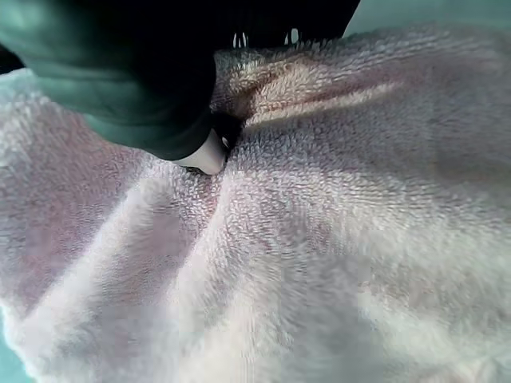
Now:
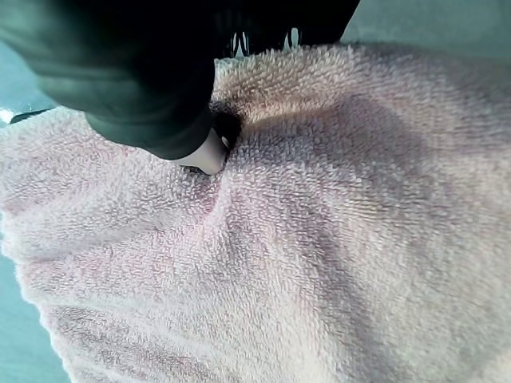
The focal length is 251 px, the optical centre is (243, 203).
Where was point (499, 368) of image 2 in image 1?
out of view
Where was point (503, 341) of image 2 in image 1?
out of view
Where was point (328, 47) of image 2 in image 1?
moved
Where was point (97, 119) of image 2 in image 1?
on the gripper
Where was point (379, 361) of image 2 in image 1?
out of view
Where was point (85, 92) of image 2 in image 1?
on the gripper
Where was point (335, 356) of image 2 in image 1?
out of view
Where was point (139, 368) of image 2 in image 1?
out of view
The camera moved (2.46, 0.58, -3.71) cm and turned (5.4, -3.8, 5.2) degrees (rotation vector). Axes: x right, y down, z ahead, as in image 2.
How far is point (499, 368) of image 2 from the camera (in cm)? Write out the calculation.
Match in image 1: out of view, so can't triangulate
Estimated depth ≈ 11.0 cm
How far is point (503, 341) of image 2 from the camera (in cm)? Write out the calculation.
Match in image 1: out of view, so can't triangulate
Estimated depth ≈ 10.4 cm
